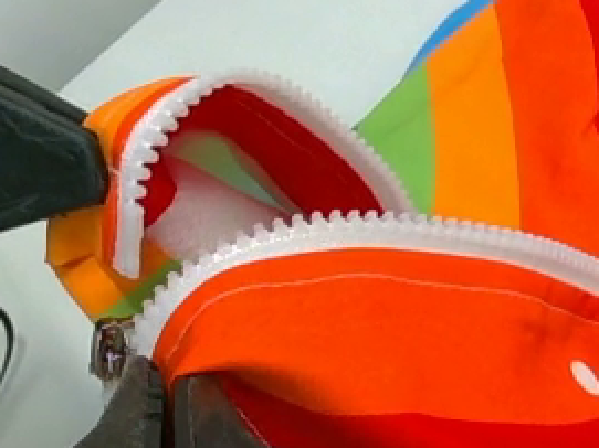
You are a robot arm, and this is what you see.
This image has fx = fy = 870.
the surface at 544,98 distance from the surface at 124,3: 21 inches
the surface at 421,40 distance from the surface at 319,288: 16 inches
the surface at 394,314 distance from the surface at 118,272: 2 inches
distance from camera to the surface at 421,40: 22 inches
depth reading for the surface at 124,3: 32 inches
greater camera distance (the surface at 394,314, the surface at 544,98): the surface at 544,98
